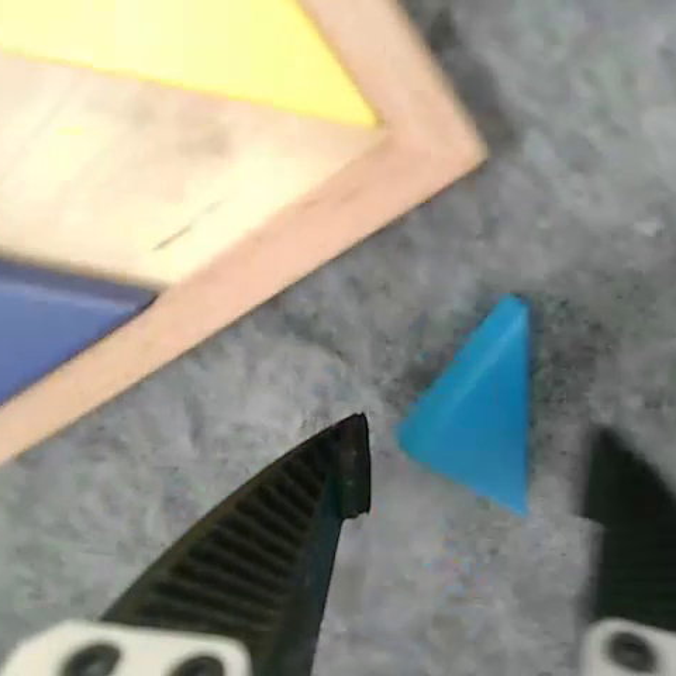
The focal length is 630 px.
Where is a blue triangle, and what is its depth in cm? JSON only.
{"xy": [466, 426], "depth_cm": 11.9}
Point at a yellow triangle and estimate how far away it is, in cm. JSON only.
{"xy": [247, 49], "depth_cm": 9.0}
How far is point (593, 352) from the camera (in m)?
0.123
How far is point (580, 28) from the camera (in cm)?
9.5
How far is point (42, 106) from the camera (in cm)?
10.1
